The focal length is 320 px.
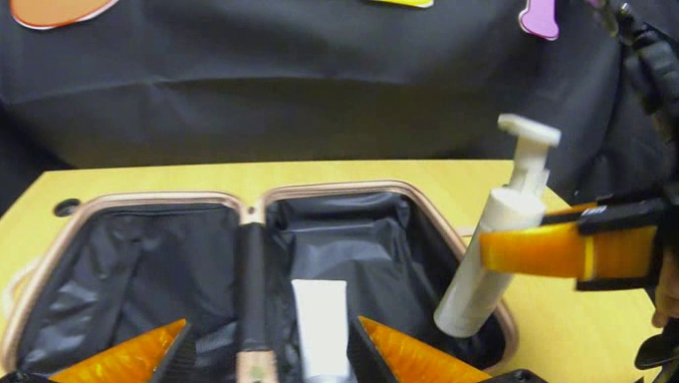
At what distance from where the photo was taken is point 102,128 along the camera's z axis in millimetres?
416

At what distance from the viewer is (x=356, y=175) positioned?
55.9 cm

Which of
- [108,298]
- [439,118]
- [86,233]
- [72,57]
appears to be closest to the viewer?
[108,298]

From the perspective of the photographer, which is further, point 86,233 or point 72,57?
point 72,57

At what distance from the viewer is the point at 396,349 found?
0.376 feet

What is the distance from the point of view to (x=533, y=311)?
337 mm

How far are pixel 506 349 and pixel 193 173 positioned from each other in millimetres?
525

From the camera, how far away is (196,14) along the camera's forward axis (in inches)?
14.43

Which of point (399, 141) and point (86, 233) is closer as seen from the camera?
point (86, 233)

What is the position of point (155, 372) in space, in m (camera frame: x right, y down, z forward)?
(-0.060, 0.073, 0.079)

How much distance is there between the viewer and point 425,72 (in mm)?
510

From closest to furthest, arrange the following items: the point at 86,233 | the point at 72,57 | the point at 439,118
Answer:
the point at 86,233 < the point at 72,57 < the point at 439,118

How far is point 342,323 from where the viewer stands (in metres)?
0.285

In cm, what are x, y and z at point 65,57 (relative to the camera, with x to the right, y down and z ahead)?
(-43.2, -25.9, 32.3)

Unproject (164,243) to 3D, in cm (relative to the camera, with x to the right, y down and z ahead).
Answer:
(-18.5, 6.5, 29.6)

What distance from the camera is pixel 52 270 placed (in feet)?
0.661

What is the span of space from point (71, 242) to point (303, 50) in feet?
1.434

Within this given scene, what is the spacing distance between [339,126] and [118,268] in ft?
1.382

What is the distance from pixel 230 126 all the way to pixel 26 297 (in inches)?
16.31

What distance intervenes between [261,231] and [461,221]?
0.326 m

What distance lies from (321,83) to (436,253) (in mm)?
338

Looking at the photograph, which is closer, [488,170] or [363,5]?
[363,5]

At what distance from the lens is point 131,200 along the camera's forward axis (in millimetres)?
323
